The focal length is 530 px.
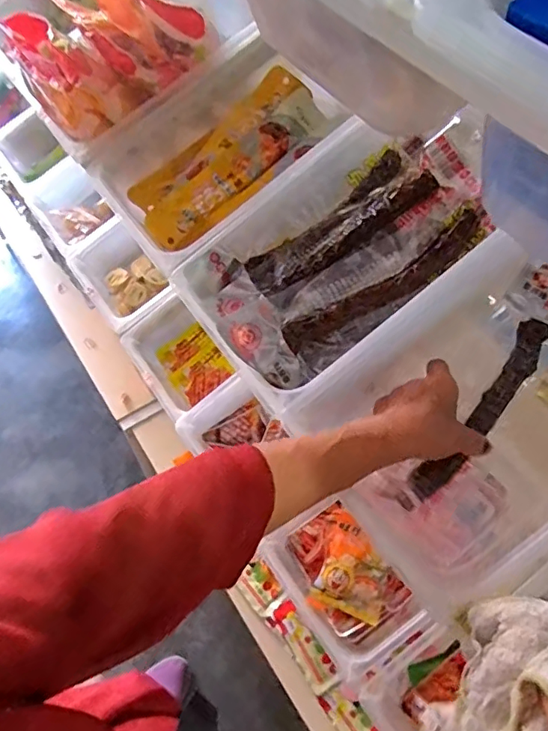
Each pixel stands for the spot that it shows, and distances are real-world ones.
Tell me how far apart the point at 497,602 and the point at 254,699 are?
91.1cm

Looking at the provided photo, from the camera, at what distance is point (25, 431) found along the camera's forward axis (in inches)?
54.28

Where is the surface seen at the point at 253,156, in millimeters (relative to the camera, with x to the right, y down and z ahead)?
(-23, -236, 595)

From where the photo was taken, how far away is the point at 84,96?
0.566 m

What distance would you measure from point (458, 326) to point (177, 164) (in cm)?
38.2

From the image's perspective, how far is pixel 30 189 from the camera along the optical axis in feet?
3.282

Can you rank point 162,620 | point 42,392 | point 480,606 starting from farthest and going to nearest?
point 42,392 → point 480,606 → point 162,620

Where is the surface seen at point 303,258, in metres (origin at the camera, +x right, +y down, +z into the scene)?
(0.028, -0.103, 0.508)

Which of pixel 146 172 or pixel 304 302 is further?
pixel 146 172

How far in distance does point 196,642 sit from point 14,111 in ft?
3.829

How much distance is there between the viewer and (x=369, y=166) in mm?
527

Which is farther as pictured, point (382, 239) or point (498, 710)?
point (382, 239)

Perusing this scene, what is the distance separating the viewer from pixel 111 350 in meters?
1.135

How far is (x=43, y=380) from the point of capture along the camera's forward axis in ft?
4.661

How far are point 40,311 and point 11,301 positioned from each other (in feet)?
0.312

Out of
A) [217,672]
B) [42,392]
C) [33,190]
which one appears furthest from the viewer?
[42,392]

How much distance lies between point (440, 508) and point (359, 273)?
35.1 centimetres

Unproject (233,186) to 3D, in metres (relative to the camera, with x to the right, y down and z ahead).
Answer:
(-0.045, -0.201, 0.594)

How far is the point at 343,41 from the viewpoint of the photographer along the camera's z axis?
26.3 centimetres

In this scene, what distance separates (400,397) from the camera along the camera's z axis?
1.445ft

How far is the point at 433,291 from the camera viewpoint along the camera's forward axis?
439 mm

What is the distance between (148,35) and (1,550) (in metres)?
0.609

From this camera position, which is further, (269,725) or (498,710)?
(269,725)
